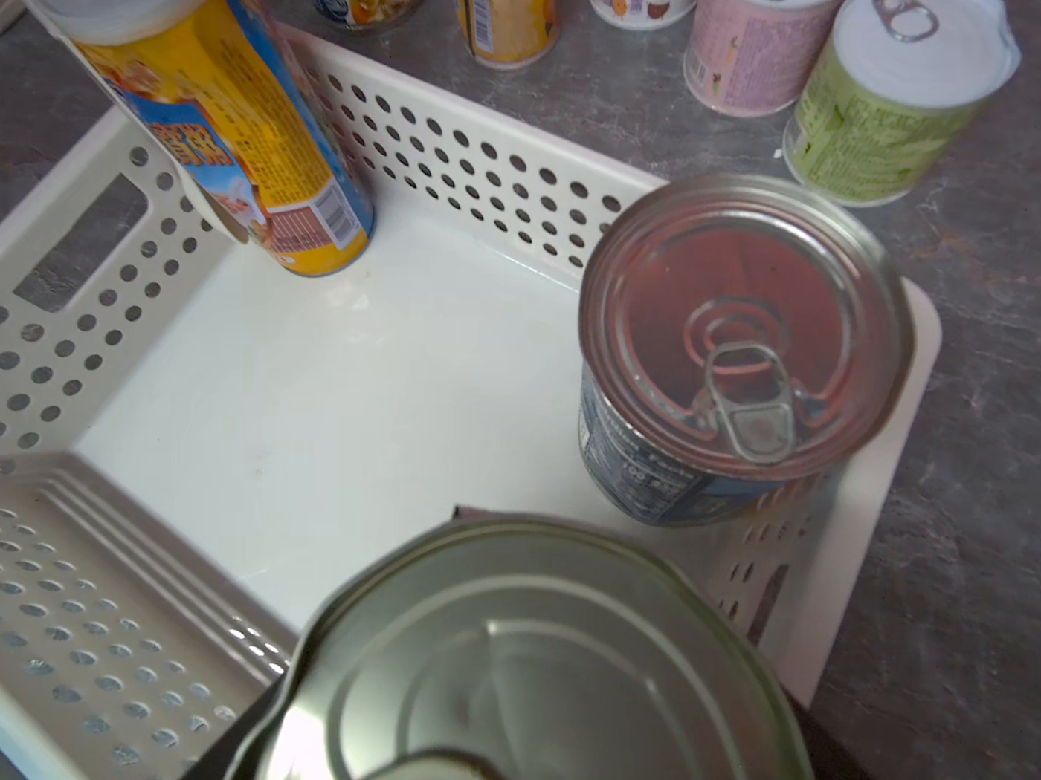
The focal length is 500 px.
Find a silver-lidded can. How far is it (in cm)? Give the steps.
Pixel: (743, 312)
Opposite edges: (582, 350), (912, 350)
Span in pixels = 912 - 582 = 330 px
Physical span ≈ 8.4 cm
Depth = focal length · physical span / span in pixels = 500 · 8.4 / 330 = 12.7 cm
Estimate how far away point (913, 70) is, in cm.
21.9
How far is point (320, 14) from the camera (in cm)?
35.4
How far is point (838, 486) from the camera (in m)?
0.148
